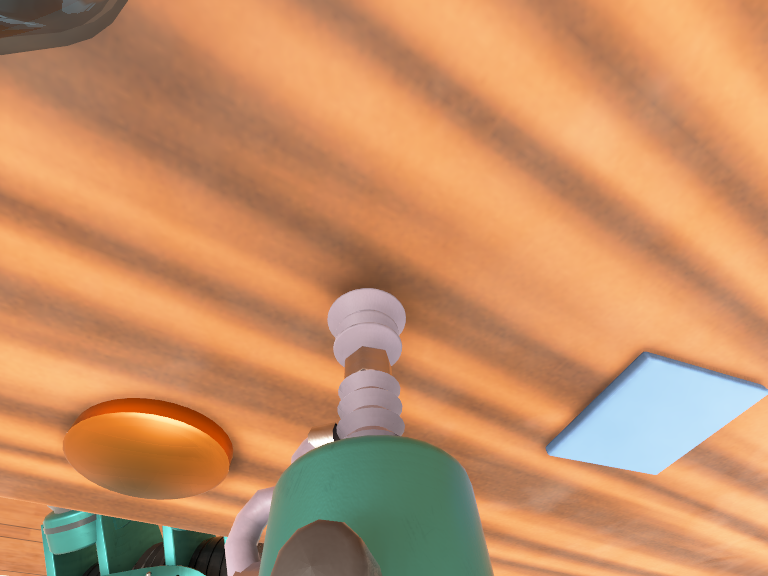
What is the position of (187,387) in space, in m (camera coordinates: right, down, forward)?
(-0.077, 0.039, 0.153)

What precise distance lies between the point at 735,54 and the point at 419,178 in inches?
3.26

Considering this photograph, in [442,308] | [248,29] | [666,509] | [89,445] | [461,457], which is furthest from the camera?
[666,509]

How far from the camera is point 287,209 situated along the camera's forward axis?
113 mm

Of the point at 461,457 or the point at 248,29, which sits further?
the point at 461,457

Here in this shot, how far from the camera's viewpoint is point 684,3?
9.0 centimetres

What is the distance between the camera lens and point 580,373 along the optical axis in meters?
0.162

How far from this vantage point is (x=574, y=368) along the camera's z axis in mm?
160

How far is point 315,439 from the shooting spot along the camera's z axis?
0.089 m

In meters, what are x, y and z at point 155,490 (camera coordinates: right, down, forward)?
(-0.105, 0.094, 0.180)

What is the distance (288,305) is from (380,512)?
86 millimetres

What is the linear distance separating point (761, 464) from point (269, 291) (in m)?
0.279

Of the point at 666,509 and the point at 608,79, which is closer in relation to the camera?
the point at 608,79

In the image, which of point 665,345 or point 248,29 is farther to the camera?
point 665,345

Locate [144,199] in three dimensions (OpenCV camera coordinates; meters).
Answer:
(-0.067, -0.025, 0.109)

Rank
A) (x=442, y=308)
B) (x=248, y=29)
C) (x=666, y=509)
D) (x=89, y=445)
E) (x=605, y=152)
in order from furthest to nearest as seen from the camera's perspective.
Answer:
(x=666, y=509) → (x=89, y=445) → (x=442, y=308) → (x=605, y=152) → (x=248, y=29)

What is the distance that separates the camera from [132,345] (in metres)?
0.139

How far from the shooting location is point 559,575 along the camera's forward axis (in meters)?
0.295

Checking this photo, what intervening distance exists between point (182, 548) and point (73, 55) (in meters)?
0.640

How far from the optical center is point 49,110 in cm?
9.5

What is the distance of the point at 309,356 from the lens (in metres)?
0.147

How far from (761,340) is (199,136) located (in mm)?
216

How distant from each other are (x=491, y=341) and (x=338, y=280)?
0.064m
